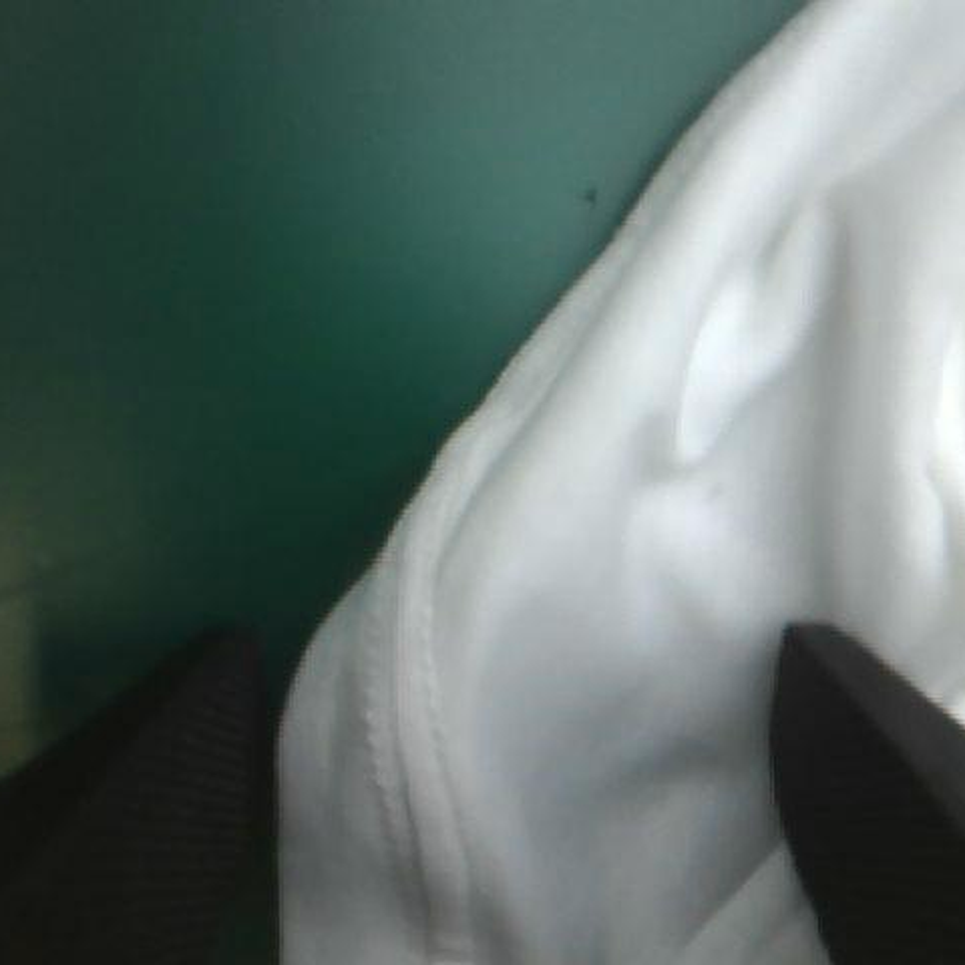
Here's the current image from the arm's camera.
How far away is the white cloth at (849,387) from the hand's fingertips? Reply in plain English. The Euclidean distance from the gripper fingertips to the white cloth at (849,387) is 5 cm.
